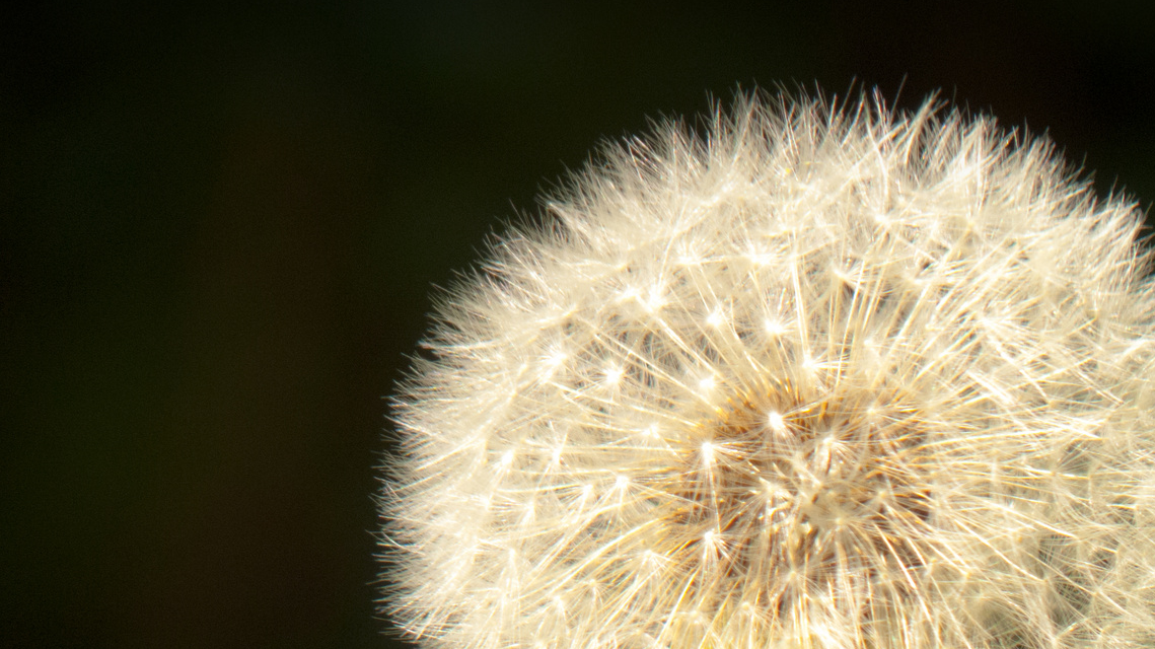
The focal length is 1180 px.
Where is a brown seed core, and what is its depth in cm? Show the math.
Location: (805, 500)
Endpoints: (671, 525), (922, 478)
Span in the image = √((922 − 671)² + (525 − 478)²) = 255 px
True span ≈ 1.3 cm
Distance = focal length × true span / span in the image = 1180 × 1.3 / 255 = 6.0 cm
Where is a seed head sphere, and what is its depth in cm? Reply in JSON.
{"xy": [806, 498], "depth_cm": 5.8}
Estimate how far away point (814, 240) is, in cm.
6.3
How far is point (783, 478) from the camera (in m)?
0.06
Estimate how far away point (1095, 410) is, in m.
0.06
